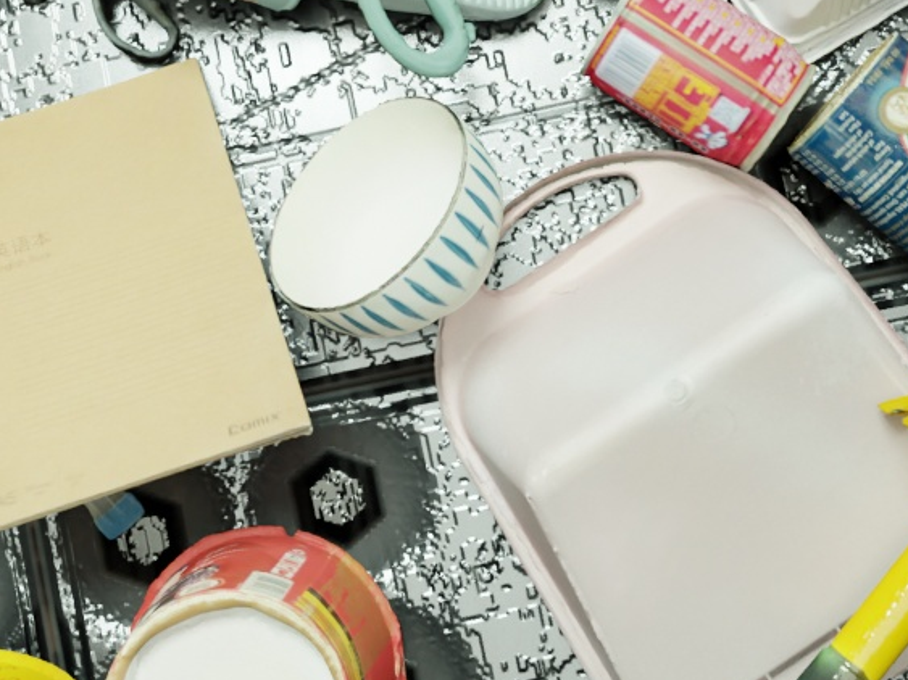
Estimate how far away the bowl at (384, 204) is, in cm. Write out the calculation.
Edge pixels: (395, 99), (393, 339)
Physical size ~ 11.3 cm
Size in pixels = sqrt((395 - 393)**2 + (339 - 99)**2) = 240 px
Focal length ~ 1480 px
Depth = focal length * physical size / size in pixels = 1480 * 11.3 / 240 = 69.7 cm
